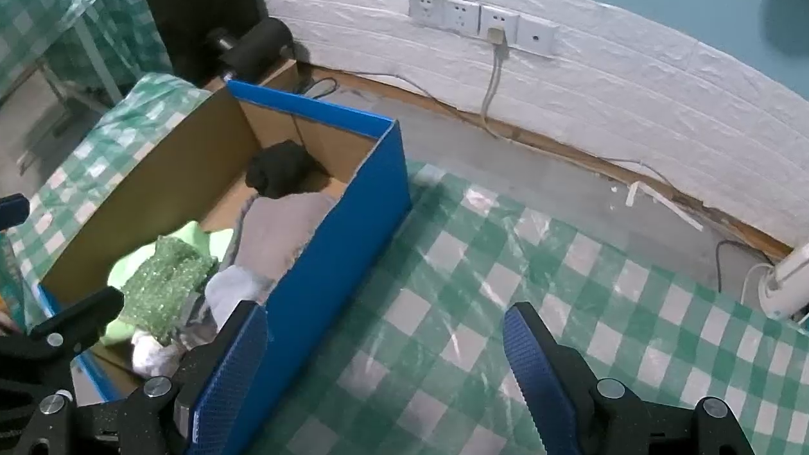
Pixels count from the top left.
**Question:** Sorting the image centre and the black cloth near x=278, y=169 by x descending, which comes first, the centre or the object?
**Answer:** the centre

**Question:** Want the black cloth near x=278, y=169 farther from the image centre? Push it from which side, right or left?
**Answer:** right

